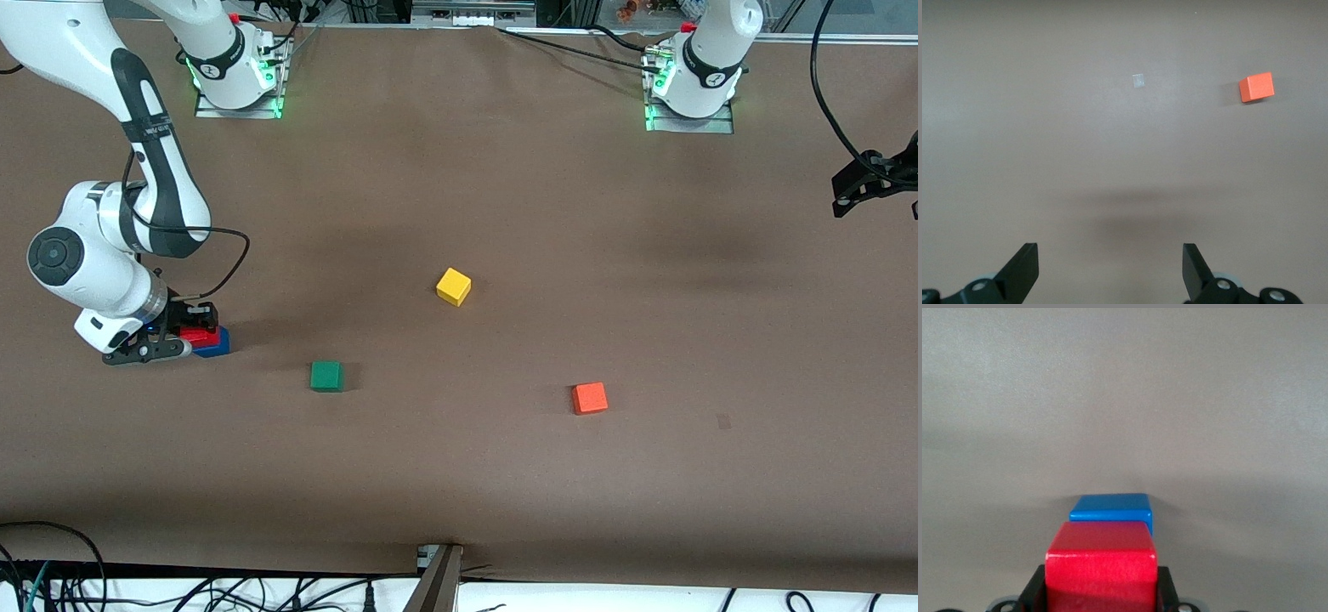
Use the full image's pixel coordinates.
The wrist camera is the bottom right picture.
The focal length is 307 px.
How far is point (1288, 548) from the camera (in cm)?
23.3
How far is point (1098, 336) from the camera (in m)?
0.212
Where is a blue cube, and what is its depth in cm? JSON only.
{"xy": [1110, 508], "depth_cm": 18.8}
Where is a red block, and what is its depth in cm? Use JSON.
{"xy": [1101, 598], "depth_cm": 13.7}
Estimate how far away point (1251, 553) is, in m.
0.234
